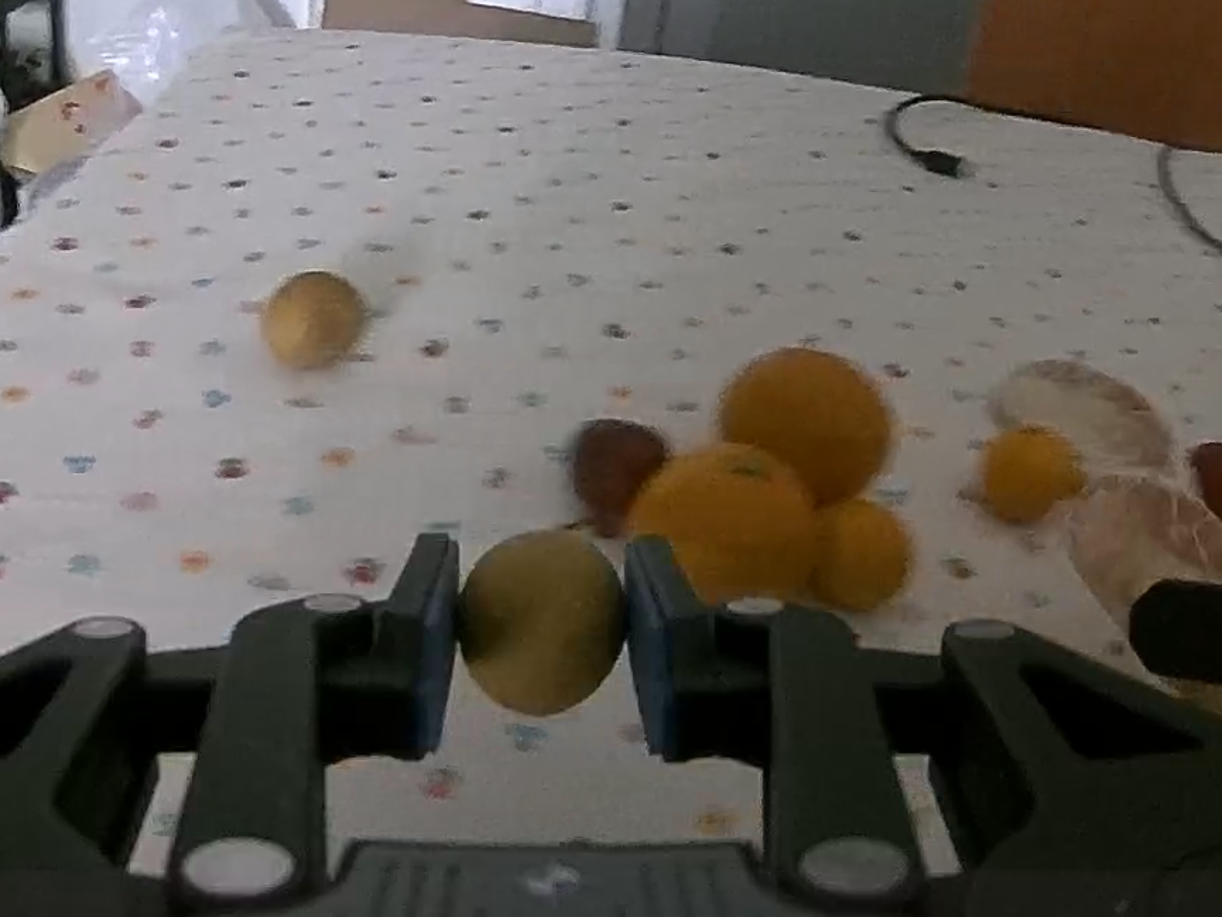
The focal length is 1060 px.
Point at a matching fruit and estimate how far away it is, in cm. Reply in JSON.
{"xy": [314, 318], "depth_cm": 27.2}
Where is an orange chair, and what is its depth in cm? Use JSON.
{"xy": [1183, 30], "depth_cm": 75.3}
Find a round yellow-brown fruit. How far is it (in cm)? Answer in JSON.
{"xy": [540, 612], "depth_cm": 14.0}
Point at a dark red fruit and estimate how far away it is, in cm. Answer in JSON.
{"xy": [616, 462], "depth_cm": 23.8}
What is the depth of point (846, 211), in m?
0.418
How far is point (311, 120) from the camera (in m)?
0.434
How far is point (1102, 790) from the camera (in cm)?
6.4
